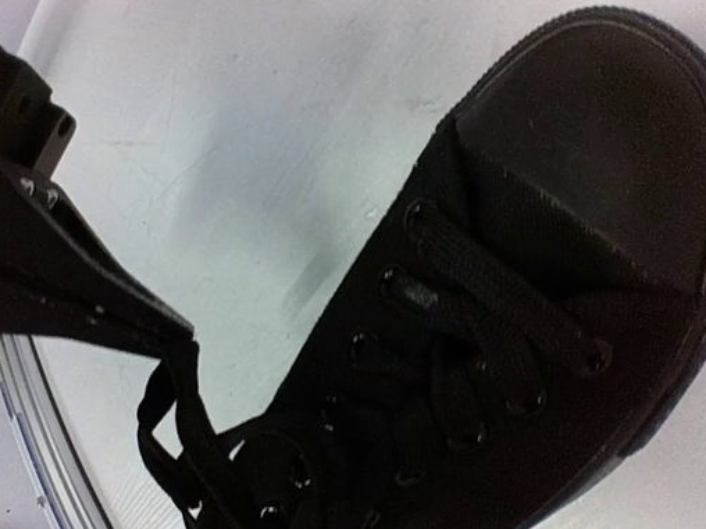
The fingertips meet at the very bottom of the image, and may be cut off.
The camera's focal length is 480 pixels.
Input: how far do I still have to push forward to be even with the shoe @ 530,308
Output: About 1.3cm.
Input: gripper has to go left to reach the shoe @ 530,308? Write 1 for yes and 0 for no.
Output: 0
